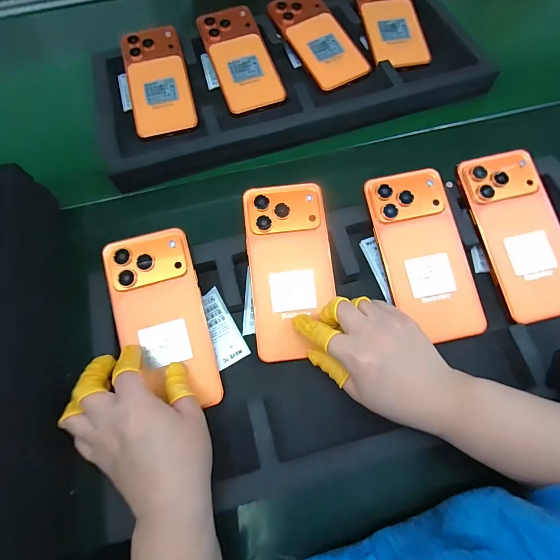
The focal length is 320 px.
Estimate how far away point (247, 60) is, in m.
0.421
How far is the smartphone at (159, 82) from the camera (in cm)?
41.6
